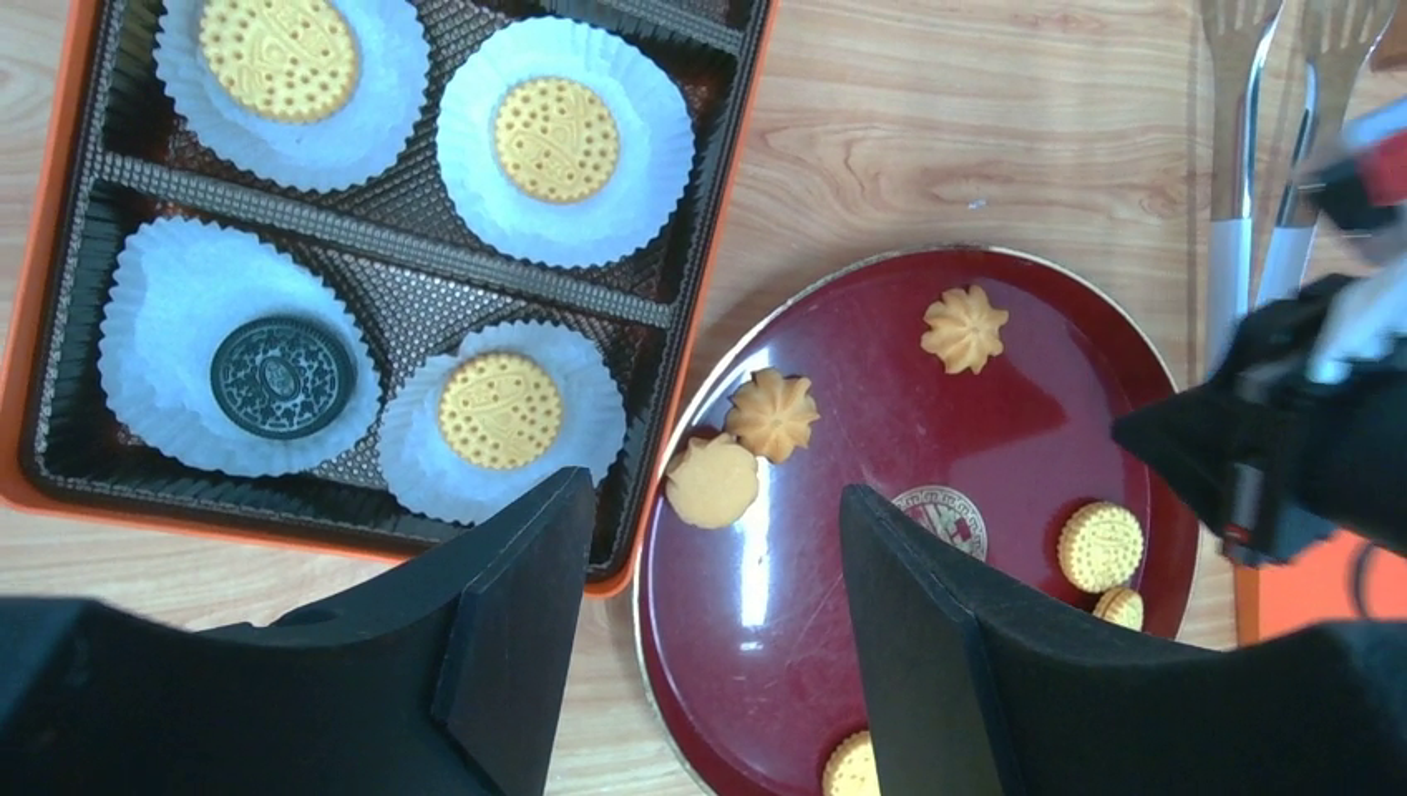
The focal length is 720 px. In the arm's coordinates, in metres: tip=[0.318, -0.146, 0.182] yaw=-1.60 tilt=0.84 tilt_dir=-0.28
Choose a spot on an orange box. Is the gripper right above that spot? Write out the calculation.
Orange box: pixel (27, 493)
Where the gripper would land: (620, 425)
Offset right in the image ≈ -0.187 m
Offset up in the image ≈ -0.016 m
Image right, in the arm's axes = (cos(yaw), sin(yaw)) = (cos(-1.60), sin(-1.60)) = (-0.029, -1.000)
Image up, in the arm's axes = (-sin(yaw), cos(yaw)) = (1.000, -0.029)
Move = offset right × image right + offset up × image up = -0.187 × (-0.029, -1.000) + (-0.016) × (1.000, -0.029) = (-0.011, 0.187) m
Goal = tip + move = (0.318, -0.146) + (-0.011, 0.187) = (0.307, 0.041) m
Distance to move = √((-0.011)² + 0.187²) = 0.187 m
Lined up (within 0.02 m)? 0.187 ≥ 0.02, so no
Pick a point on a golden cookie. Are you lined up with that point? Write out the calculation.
Golden cookie: pixel (276, 42)
Where the gripper would land: (620, 425)
Offset right in the image ≈ -0.123 m
Offset up in the image ≈ 0.136 m
Image right, in the arm's axes = (cos(yaw), sin(yaw)) = (cos(-1.60), sin(-1.60)) = (-0.029, -1.000)
Image up, in the arm's axes = (-sin(yaw), cos(yaw)) = (1.000, -0.029)
Move = offset right × image right + offset up × image up = -0.123 × (-0.029, -1.000) + 0.136 × (1.000, -0.029) = (0.140, 0.119) m
Goal = tip + move = (0.318, -0.146) + (0.140, 0.119) = (0.458, -0.027) m
Distance to move = √(0.140² + 0.119²) = 0.184 m
Lined up (within 0.02 m)? 0.184 ≥ 0.02, so no
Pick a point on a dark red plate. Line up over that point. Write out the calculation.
Dark red plate: pixel (984, 448)
Where the gripper would land: (620, 425)
Offset right in the image ≈ 0.186 m
Offset up in the image ≈ -0.015 m
Image right, in the arm's axes = (cos(yaw), sin(yaw)) = (cos(-1.60), sin(-1.60)) = (-0.029, -1.000)
Image up, in the arm's axes = (-sin(yaw), cos(yaw)) = (1.000, -0.029)
Move = offset right × image right + offset up × image up = 0.186 × (-0.029, -1.000) + (-0.015) × (1.000, -0.029) = (-0.020, -0.186) m
Goal = tip + move = (0.318, -0.146) + (-0.020, -0.186) = (0.298, -0.332) m
Distance to move = √((-0.020)² + (-0.186)²) = 0.187 m
Already lined up (within 0.02 m)? 0.187 ≥ 0.02, so no
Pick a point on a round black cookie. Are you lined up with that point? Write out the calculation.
Round black cookie: pixel (281, 365)
Where the gripper would land: (620, 425)
Offset right in the image ≈ -0.125 m
Offset up in the image ≈ 0.023 m
Image right, in the arm's axes = (cos(yaw), sin(yaw)) = (cos(-1.60), sin(-1.60)) = (-0.029, -1.000)
Image up, in the arm's axes = (-sin(yaw), cos(yaw)) = (1.000, -0.029)
Move = offset right × image right + offset up × image up = -0.125 × (-0.029, -1.000) + 0.023 × (1.000, -0.029) = (0.027, 0.124) m
Goal = tip + move = (0.318, -0.146) + (0.027, 0.124) = (0.345, -0.022) m
Distance to move = √(0.027² + 0.124²) = 0.127 m
Lined up (within 0.02 m)? 0.127 ≥ 0.02, so no
